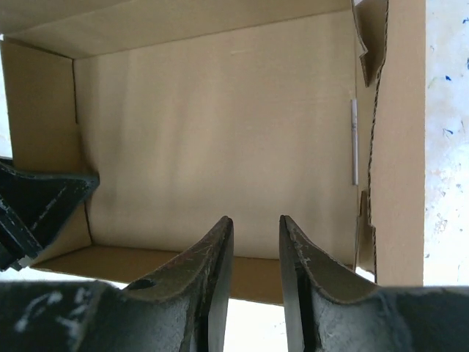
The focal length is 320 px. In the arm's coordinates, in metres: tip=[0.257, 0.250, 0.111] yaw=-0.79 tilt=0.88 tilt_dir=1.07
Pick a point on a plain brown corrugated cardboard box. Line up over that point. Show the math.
Plain brown corrugated cardboard box: at (183, 97)
Where the gripper would land: (299, 200)
Offset right in the image ≈ -0.096 m
Offset up in the image ≈ 0.082 m
Image right, in the arm's axes = (cos(yaw), sin(yaw)) = (cos(-0.79), sin(-0.79)) = (0.704, -0.710)
Image up, in the arm's axes = (-sin(yaw), cos(yaw)) = (0.710, 0.704)
Move = offset right · image right + offset up · image up = -0.096 · (0.704, -0.710) + 0.082 · (0.710, 0.704) = (-0.009, 0.126) m
New position = tip + move = (0.257, 0.250) + (-0.009, 0.126) = (0.248, 0.376) m
Distance to move = √((-0.009)² + 0.126²) = 0.126 m
Already lined up (within 0.02 m)? 0.126 ≥ 0.02, so no
